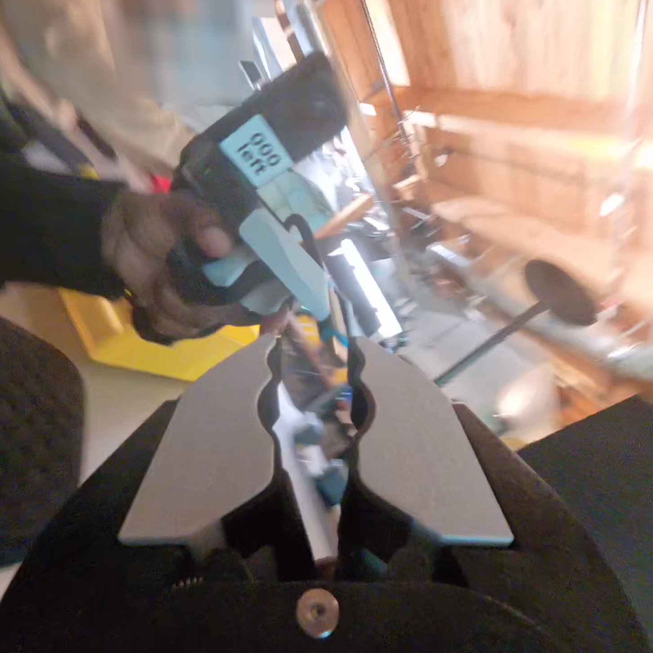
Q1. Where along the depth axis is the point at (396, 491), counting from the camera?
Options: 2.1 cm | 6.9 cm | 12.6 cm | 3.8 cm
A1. 6.9 cm

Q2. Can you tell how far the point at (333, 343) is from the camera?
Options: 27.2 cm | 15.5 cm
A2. 15.5 cm

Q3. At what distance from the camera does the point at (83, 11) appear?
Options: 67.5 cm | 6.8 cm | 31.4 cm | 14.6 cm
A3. 67.5 cm

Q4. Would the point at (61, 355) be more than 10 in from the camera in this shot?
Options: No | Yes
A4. Yes

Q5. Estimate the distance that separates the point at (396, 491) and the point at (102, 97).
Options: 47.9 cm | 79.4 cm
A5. 79.4 cm

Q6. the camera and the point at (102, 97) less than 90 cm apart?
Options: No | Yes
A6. Yes

